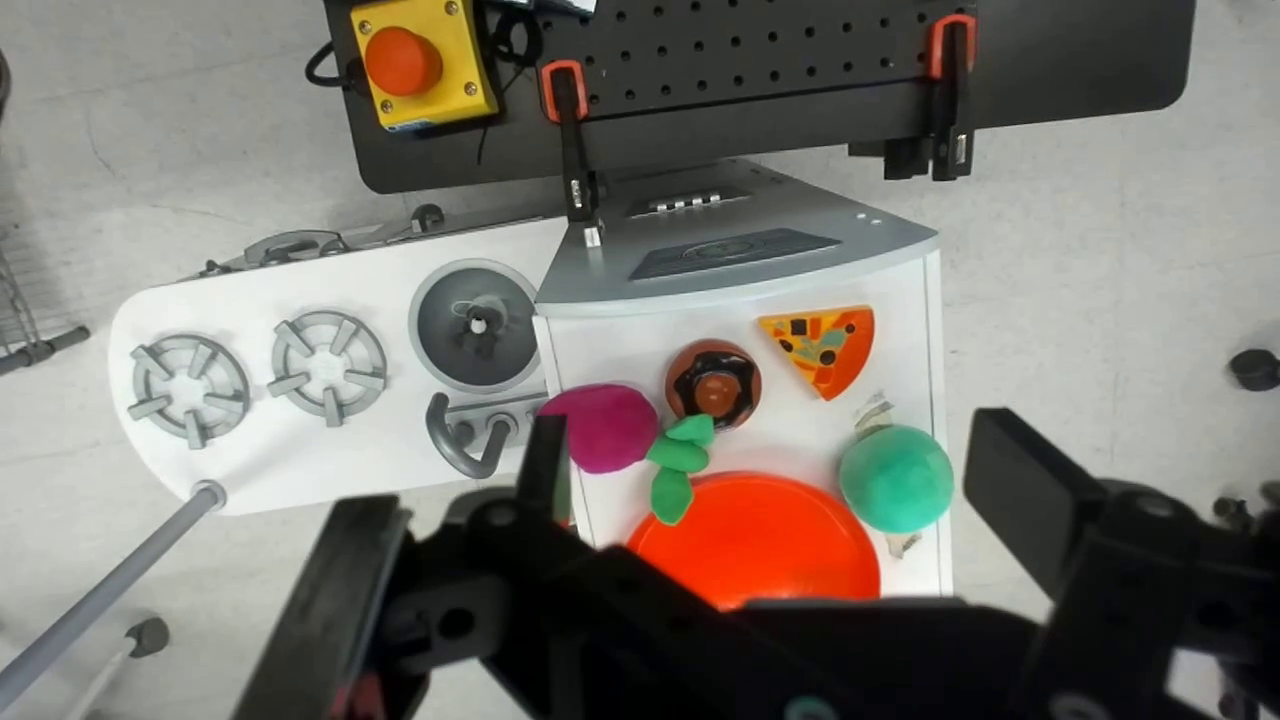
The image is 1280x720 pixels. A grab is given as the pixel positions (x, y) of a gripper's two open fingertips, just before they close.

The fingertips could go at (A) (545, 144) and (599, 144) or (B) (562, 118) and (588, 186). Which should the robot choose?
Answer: A

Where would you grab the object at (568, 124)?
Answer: [[548, 141], [596, 141]]

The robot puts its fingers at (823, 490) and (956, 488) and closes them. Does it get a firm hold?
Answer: Yes

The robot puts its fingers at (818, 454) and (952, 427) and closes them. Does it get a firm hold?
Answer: No

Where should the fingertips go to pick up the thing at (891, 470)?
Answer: [[834, 513], [952, 435]]

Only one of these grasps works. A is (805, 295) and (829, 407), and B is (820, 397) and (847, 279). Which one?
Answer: A

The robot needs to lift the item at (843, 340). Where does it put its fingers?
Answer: [[784, 378], [884, 300]]

